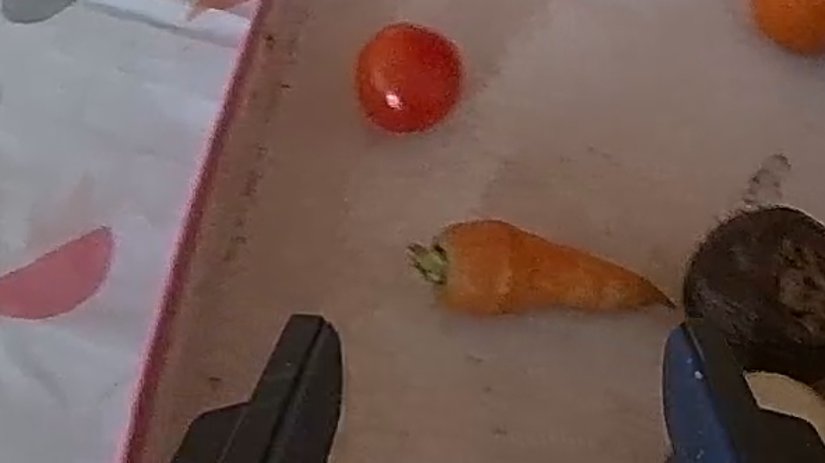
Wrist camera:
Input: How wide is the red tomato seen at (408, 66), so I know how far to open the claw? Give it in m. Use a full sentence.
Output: The physical width of the red tomato seen at (408, 66) comes out to 0.028m.
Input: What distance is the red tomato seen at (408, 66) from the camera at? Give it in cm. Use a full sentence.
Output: The z-distance from the camera to the red tomato seen at (408, 66) is 21.9cm.
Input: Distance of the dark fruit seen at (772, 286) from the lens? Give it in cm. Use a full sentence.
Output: The dark fruit seen at (772, 286) is at a depth of 18.2cm.
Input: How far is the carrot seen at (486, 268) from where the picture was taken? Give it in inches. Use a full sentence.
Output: The carrot seen at (486, 268) appears at a camera distance of 7.3in.
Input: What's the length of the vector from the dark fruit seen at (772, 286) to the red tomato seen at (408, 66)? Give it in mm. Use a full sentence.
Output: As the crow flies, the dark fruit seen at (772, 286) to the red tomato seen at (408, 66) is 105mm.
